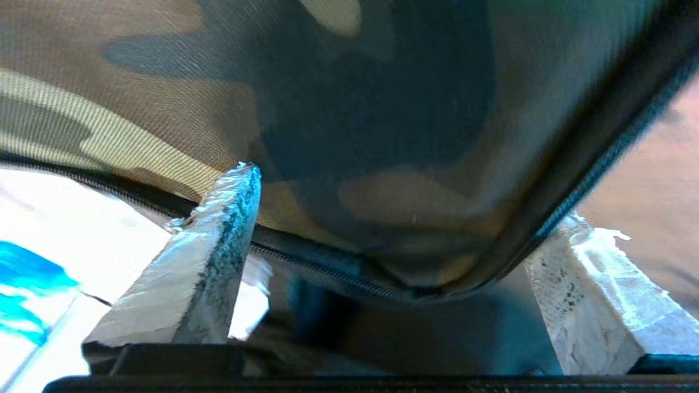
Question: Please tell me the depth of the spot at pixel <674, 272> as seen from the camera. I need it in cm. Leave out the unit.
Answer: 35.5

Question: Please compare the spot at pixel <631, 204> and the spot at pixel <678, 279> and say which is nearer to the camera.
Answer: spot at pixel <631, 204>

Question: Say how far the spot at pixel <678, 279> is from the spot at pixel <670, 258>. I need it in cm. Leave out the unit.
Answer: 4.1

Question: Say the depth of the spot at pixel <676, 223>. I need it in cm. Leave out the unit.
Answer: 30.5

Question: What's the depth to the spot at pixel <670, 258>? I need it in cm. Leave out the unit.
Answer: 34.0

